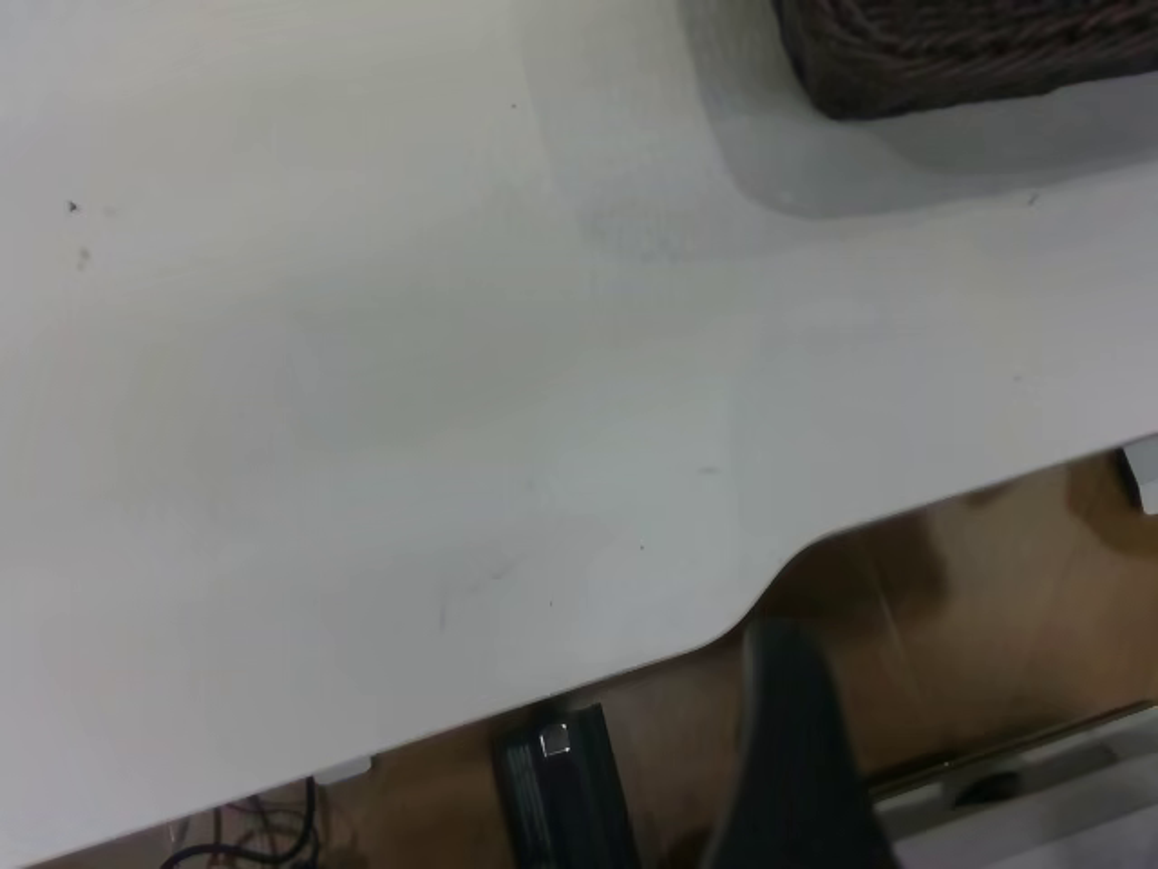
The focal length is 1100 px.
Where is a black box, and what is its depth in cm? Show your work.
Position in the image: (561, 797)
Endpoints: (505, 812), (621, 784)
Apparent size = √((621 − 505)² + (812 − 784)²) = 119 px
Actual size ≈ 12.2 cm
Depth = focal length × actual size ÷ apparent size = 1100 × 12.2 ÷ 119 = 112.8 cm
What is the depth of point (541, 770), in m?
1.127
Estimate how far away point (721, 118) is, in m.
0.452
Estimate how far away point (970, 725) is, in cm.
127.3
